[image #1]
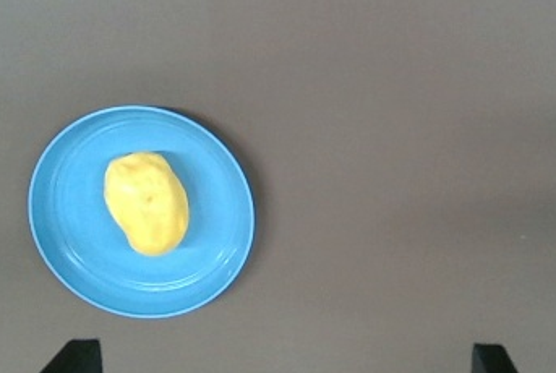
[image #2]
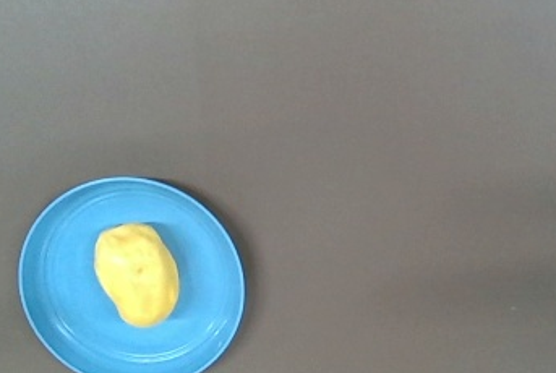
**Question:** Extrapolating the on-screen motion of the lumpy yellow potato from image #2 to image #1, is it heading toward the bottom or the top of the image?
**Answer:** the top

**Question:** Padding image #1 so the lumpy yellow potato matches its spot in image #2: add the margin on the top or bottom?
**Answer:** top

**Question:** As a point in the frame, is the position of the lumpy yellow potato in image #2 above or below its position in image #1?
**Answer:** below

